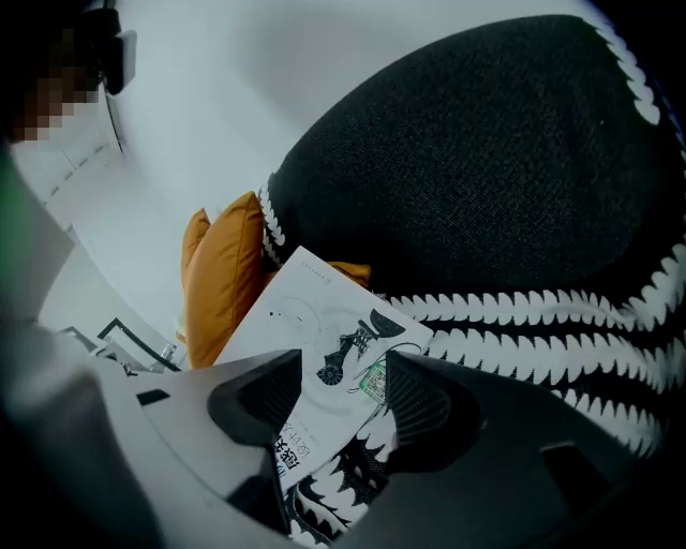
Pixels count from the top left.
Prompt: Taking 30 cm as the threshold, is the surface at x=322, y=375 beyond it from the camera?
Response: No

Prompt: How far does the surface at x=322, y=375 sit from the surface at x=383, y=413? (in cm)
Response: 7.0 cm

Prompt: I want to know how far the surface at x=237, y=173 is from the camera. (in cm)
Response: 38.9 cm

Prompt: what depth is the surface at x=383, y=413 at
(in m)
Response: 0.113 m

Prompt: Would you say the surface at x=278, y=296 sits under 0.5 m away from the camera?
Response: Yes

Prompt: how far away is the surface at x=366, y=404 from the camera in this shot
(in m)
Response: 0.123 m

